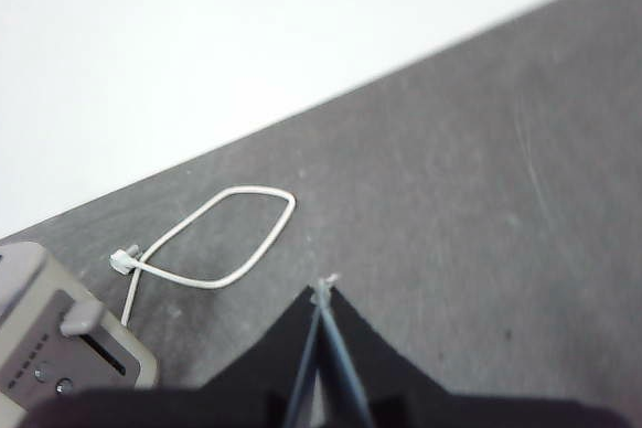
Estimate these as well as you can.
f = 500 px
Question: does the gripper need to shift right to line up with the button near x=82, y=320
Answer: No

Question: How far past the fingertips, in the pointing direction, is the button near x=82, y=320?
Answer: 19.8 cm

Question: how much up/down does the arm need to go, in the end effector's frame, to face the button near x=82, y=320 straight on
Answer: Down 14.5 cm

